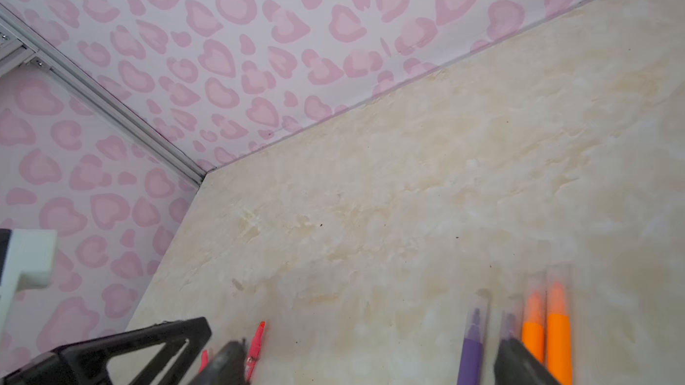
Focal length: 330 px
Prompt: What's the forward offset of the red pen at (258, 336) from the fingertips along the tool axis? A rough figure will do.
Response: about 9 in

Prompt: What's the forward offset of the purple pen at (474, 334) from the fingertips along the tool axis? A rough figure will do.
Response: about 5 in

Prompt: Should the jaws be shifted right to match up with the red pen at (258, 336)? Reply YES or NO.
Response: NO

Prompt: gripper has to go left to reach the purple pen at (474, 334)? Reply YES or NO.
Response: NO

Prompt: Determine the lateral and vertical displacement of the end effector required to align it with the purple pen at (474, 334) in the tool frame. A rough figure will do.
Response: right 4 in and down 6 in

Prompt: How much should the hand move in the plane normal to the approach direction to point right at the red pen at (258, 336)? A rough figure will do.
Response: left 5 in and down 10 in

